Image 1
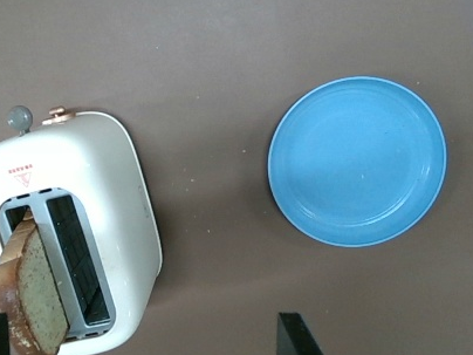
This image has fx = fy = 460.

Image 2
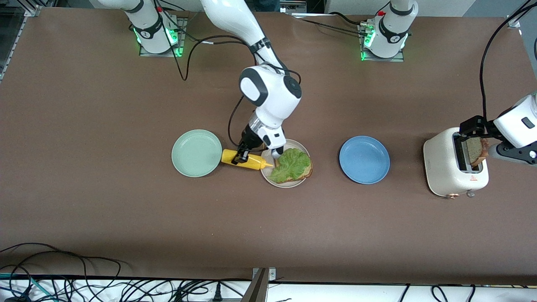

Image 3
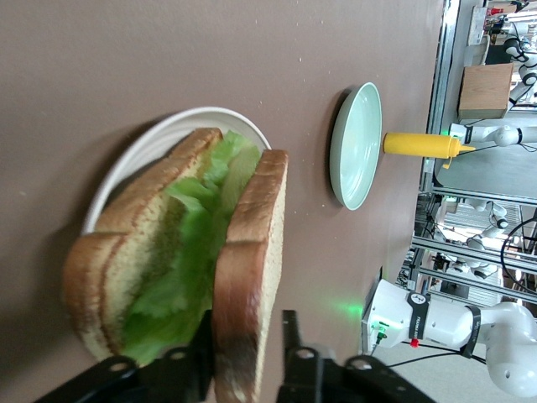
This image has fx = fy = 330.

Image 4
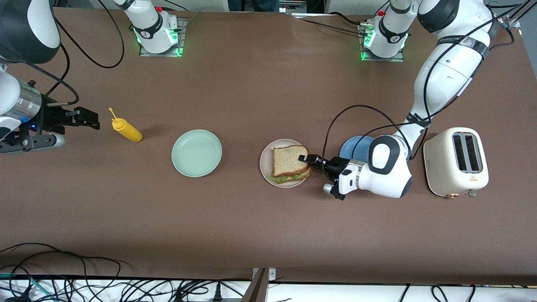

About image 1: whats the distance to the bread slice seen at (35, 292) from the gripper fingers 0.251 m
